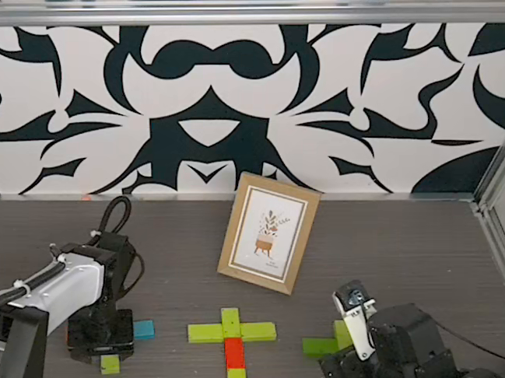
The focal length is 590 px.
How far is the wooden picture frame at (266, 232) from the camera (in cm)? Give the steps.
Endpoints: (251, 283), (282, 180)
True size ~ 19.5 cm
Size in the image = sqrt((282 - 251)**2 + (283 - 180)**2) = 108 px
Distance = focal length * true size / size in the image = 590 * 19.5 / 108 = 106.5 cm
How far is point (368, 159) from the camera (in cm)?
120.6
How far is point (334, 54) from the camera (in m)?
1.03
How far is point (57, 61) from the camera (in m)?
1.03
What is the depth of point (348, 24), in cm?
98.4
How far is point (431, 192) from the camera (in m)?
1.27
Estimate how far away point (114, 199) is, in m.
0.92
